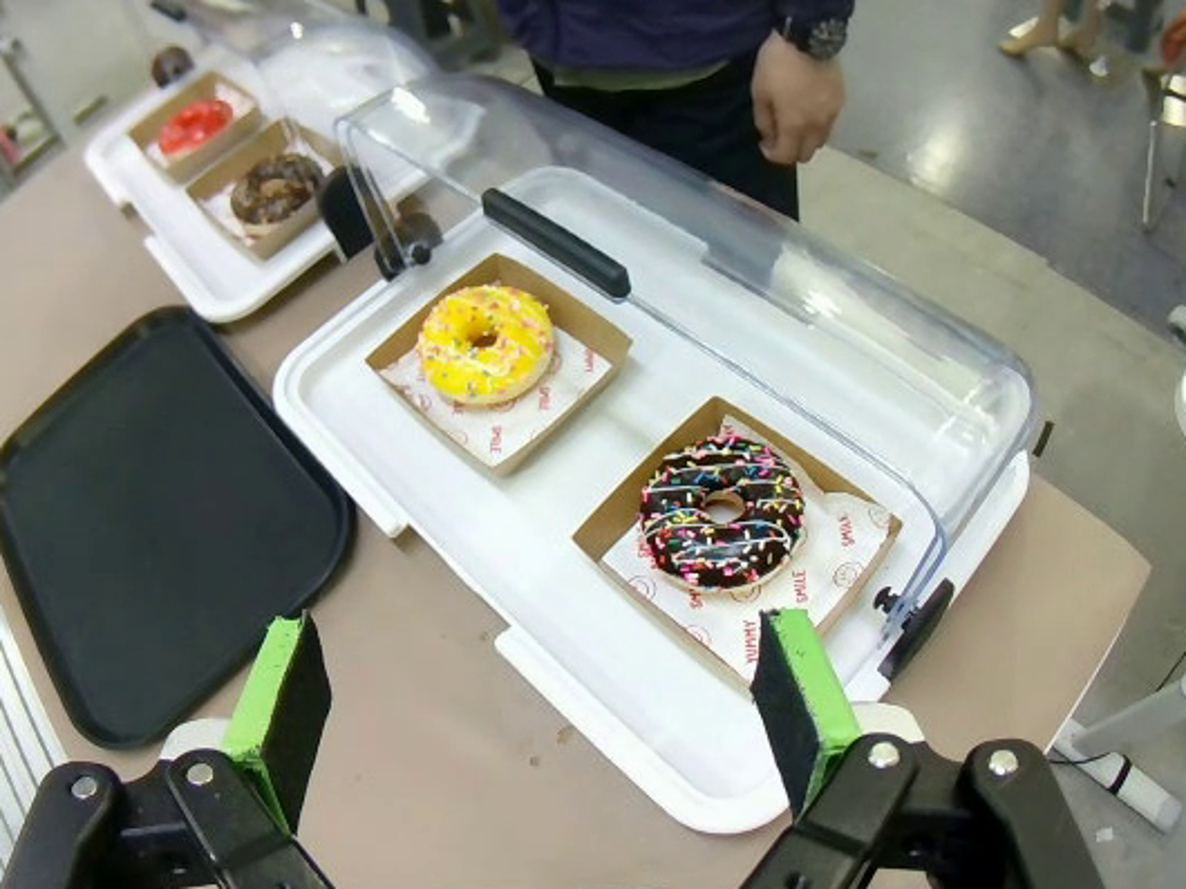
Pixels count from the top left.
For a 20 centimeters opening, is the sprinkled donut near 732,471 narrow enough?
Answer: yes
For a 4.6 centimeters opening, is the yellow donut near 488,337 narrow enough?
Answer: no
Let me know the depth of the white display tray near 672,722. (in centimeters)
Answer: 41.0
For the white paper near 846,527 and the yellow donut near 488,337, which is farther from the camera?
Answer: yellow donut
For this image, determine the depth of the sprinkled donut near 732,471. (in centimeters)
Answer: 45.5
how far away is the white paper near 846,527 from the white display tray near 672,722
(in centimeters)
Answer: 14.7
